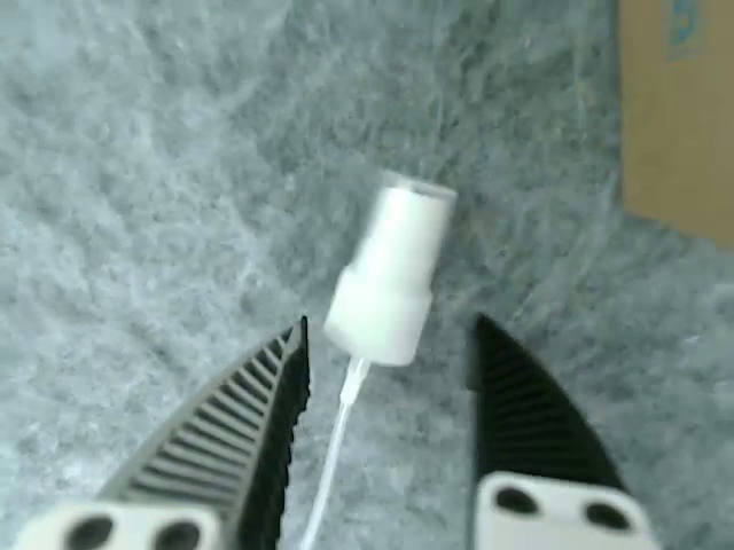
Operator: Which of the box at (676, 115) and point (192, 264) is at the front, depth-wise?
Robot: box at (676, 115)
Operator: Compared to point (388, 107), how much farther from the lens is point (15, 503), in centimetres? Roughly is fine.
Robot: 3
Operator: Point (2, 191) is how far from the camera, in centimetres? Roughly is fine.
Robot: 13
